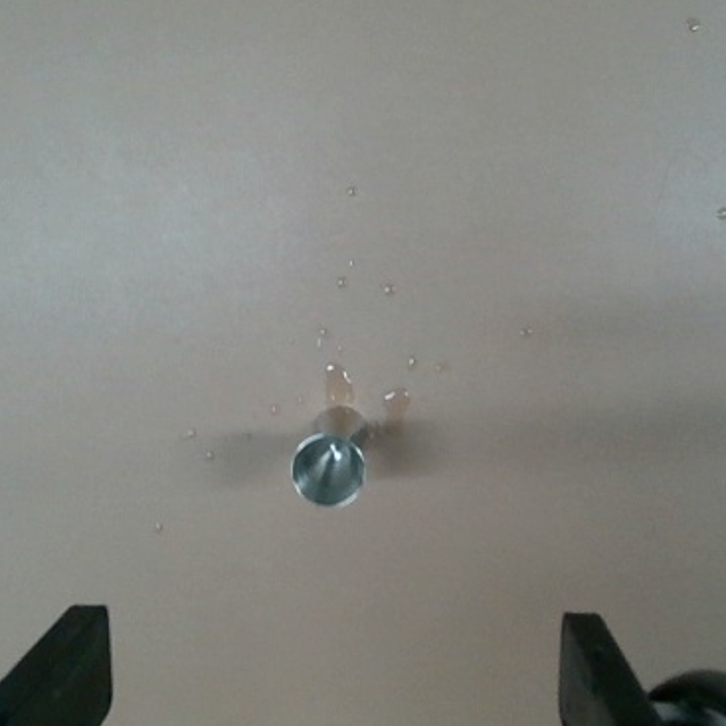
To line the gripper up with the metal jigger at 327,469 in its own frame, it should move 2.7cm to the left and 3.7cm down.
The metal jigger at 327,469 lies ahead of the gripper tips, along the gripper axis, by 33.0cm.
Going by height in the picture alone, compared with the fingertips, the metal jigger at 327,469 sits higher.
